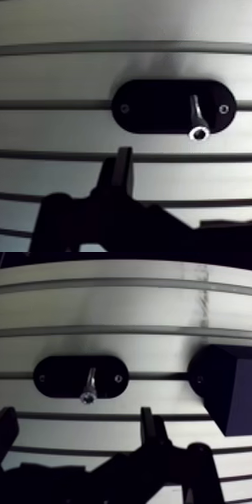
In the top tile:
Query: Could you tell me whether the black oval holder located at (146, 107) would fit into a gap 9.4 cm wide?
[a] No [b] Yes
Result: [b] Yes
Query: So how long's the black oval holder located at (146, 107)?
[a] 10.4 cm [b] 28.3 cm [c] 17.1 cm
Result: [a] 10.4 cm
